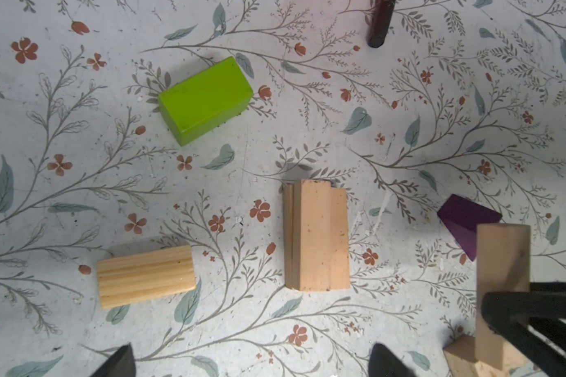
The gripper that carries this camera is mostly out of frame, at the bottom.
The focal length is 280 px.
(1) What offset, measured in the gripper's frame, separates the fingertips from the black marker? Answer in millimeters. Number only. Positive means right and down and forward.
Solution: 128, -127, 246
(2) The lime-green brick located at 204,100: lateral and vertical shift needed to align the TCP? Answer in millimeters. Number only. Count right and down as positive.
Solution: -30, -61
(3) How far would my fingertips travel in a straight line to get to the grooved brick located at 144,277? Answer in millimeters. Number only.
Solution: 113
(4) Along the direction of approach, how far does the lime-green brick located at 204,100 lie ahead of the tips? Answer in millimeters. Number only.
Solution: 139
